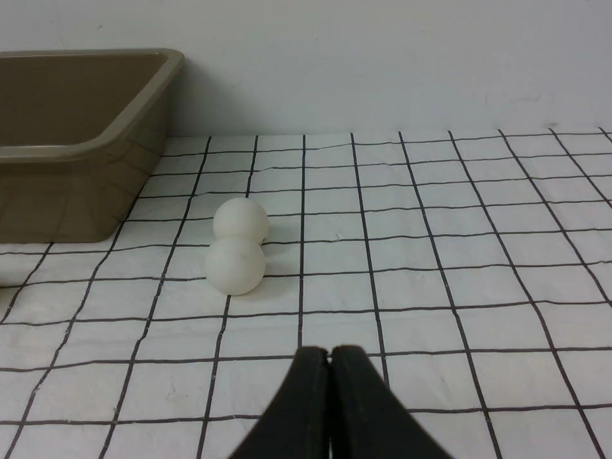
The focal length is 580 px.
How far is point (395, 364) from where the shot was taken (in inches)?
12.73

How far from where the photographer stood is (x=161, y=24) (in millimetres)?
545

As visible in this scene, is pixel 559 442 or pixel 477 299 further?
pixel 477 299

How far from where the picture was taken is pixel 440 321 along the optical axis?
0.35 m

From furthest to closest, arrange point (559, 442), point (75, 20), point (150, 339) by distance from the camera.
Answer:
point (75, 20) > point (150, 339) > point (559, 442)

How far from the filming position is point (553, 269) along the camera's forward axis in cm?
38.5

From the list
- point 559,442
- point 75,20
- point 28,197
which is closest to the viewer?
point 559,442

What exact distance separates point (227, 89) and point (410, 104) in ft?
0.59

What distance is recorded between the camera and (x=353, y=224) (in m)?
0.45

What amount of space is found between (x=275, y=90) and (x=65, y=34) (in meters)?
0.20

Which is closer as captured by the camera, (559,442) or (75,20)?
(559,442)

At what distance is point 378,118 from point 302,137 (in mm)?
79

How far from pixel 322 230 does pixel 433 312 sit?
121 mm

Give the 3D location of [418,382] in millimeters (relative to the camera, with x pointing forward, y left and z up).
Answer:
(311, -61, -83)

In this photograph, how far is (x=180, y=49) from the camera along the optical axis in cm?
55.7

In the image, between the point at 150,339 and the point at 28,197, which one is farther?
the point at 28,197

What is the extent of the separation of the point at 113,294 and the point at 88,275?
33 millimetres

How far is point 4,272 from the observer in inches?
16.65

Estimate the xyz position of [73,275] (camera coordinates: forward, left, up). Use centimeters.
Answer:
(41.5, 16.6, -3.3)

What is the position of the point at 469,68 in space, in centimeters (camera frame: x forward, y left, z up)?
(54.6, -15.3, 15.1)

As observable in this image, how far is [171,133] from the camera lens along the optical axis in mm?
608

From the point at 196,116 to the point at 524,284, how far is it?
0.37 meters

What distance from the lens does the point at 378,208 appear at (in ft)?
1.53
